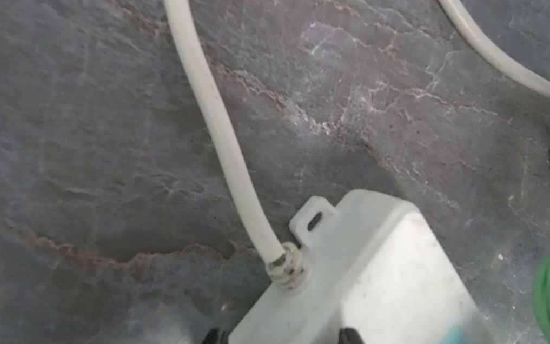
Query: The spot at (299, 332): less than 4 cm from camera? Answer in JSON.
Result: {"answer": false}
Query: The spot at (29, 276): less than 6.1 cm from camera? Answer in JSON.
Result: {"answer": false}
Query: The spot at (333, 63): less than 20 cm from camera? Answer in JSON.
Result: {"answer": true}
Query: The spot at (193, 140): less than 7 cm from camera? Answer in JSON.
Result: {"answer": false}
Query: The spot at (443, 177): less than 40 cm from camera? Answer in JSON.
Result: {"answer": true}
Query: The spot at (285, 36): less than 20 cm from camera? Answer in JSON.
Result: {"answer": true}
